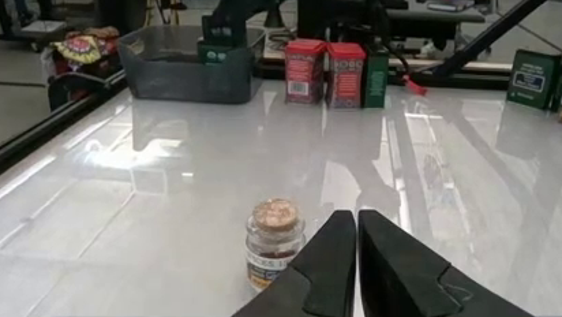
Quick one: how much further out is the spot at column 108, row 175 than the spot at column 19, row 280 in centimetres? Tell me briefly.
Roughly 13.2 cm farther from the camera.

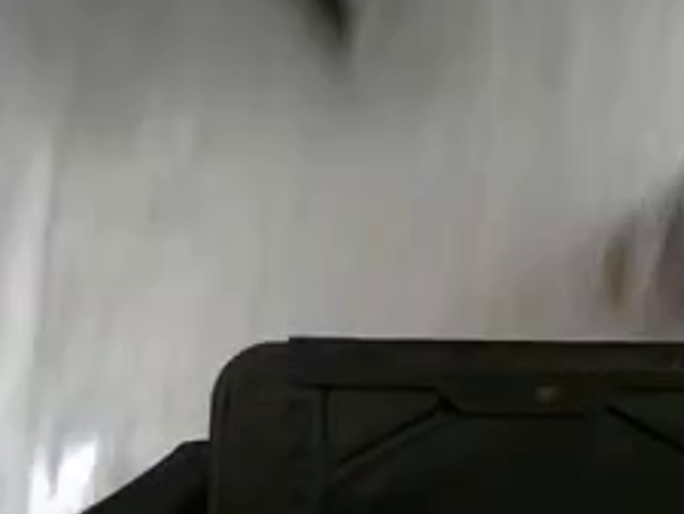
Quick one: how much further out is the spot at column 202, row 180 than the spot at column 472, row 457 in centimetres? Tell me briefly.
Roughly 13.1 cm farther from the camera.

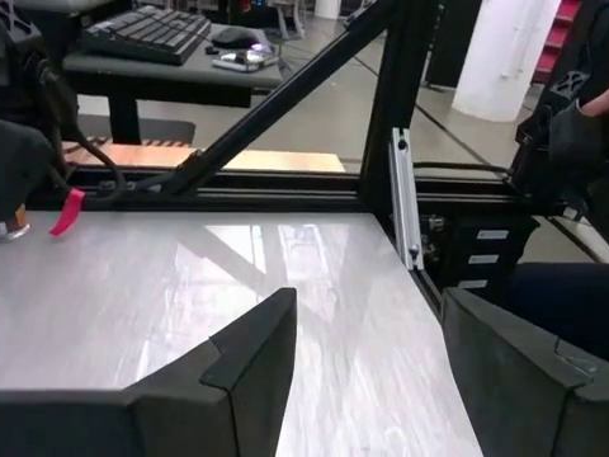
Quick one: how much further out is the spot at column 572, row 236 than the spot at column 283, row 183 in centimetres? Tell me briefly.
Roughly 169.9 cm farther from the camera.

